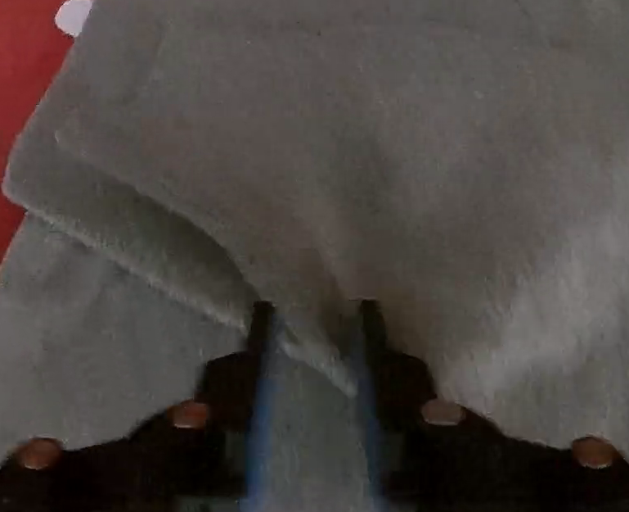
<question>Is the point at (x=210, y=485) less than 3 cm out from the lens? True or false?</question>
<answer>false</answer>
<question>What's the camera's distance to the point at (x=138, y=294)?</question>
<answer>13.3 cm</answer>
<question>What is the distance between the camera and the point at (x=271, y=152)?</question>
<answer>13.4 cm</answer>
